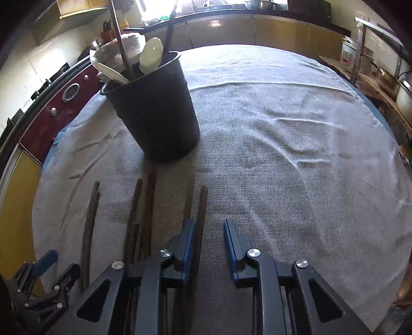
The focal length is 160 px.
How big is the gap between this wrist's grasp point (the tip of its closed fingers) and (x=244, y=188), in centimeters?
4.7

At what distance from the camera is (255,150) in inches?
6.45

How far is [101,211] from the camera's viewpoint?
0.160 metres

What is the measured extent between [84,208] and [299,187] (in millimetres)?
264

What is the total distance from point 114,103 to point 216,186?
122 millimetres

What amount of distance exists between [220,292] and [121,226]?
0.118 m

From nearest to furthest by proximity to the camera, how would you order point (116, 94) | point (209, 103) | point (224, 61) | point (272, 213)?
point (116, 94), point (272, 213), point (209, 103), point (224, 61)

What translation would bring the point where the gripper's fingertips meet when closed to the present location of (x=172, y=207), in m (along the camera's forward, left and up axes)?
(0.019, 0.036, 0.012)

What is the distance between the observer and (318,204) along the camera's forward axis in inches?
4.83

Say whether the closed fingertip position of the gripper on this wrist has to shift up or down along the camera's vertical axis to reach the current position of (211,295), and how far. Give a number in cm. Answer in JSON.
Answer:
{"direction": "down", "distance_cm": 5.6}

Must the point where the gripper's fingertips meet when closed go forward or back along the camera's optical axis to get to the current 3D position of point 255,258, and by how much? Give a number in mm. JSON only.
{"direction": "back", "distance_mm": 55}

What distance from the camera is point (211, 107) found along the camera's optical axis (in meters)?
0.214

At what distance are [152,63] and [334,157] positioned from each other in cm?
22.7

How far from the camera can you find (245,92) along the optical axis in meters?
0.223

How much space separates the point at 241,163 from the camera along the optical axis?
0.520ft

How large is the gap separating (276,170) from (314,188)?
4.4 centimetres

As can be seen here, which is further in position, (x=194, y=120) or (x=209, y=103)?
(x=209, y=103)

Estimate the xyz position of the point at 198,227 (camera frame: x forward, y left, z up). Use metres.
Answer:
(0.134, 0.009, -0.040)

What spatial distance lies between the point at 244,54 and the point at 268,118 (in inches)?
13.02

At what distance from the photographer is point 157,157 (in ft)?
0.548

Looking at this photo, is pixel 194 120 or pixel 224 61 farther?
pixel 224 61

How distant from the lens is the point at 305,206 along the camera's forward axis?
124 millimetres

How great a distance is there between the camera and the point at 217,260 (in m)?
0.118

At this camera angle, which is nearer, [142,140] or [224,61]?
[142,140]

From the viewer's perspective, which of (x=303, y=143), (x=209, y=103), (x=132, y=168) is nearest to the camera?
(x=303, y=143)

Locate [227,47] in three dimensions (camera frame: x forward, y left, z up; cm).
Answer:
(39.9, -6.5, 46.5)

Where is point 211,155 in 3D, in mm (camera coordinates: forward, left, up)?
(170, -3, 29)
